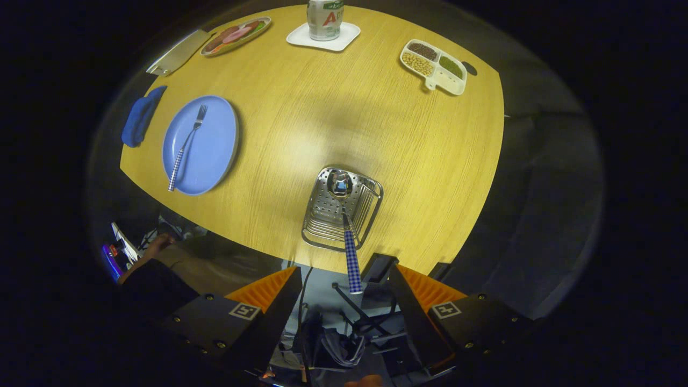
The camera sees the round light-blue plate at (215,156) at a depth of 24 cm.
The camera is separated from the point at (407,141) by 28 cm.
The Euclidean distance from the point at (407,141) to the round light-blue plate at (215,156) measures 35 cm.
